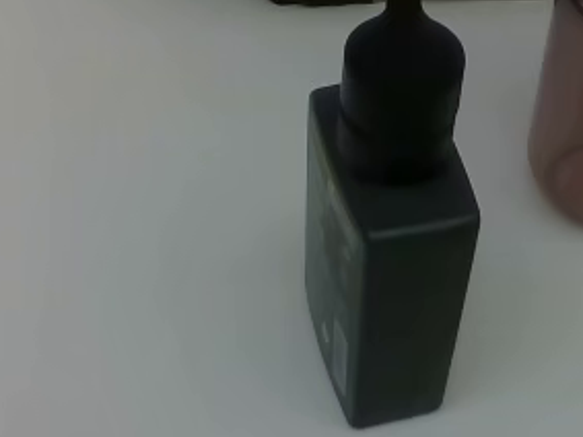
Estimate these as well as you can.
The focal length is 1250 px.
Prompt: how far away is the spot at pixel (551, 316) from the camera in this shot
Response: Approximately 43.8 centimeters.

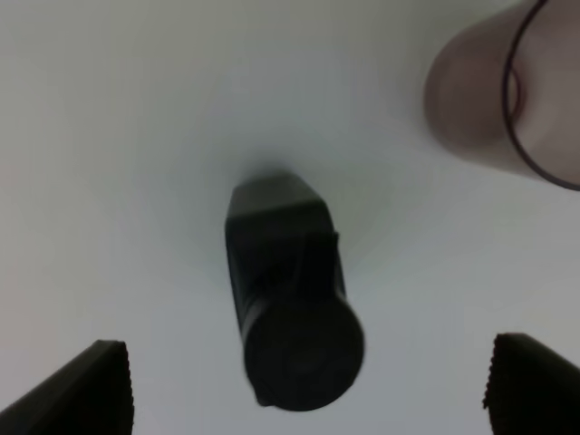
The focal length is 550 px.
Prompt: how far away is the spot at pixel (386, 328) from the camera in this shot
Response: Approximately 26.8 centimeters.

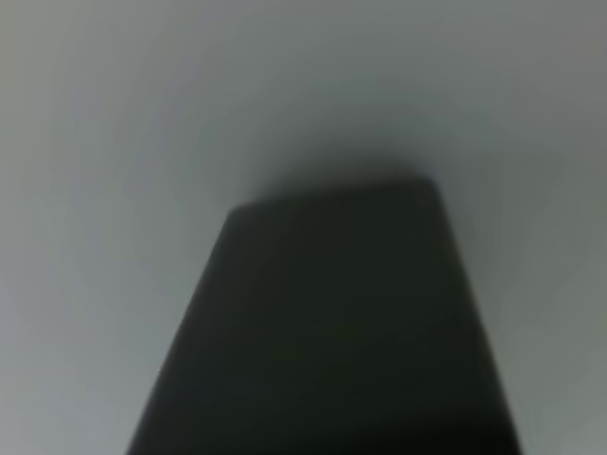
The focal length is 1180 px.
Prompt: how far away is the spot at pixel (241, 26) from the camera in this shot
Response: Approximately 16.7 centimeters.

